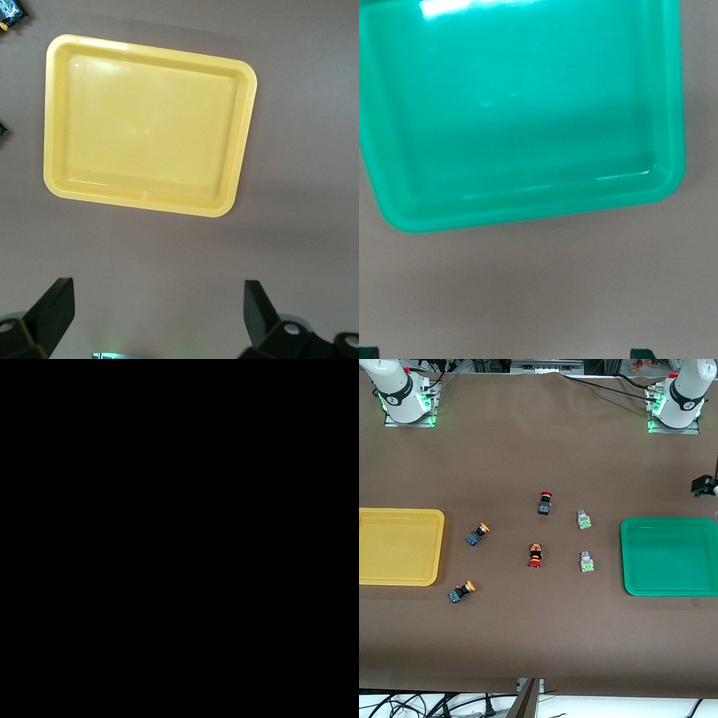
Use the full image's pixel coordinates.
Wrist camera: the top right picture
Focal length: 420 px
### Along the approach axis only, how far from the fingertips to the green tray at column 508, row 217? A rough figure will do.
Around 29 cm

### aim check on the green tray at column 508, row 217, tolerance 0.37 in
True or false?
False

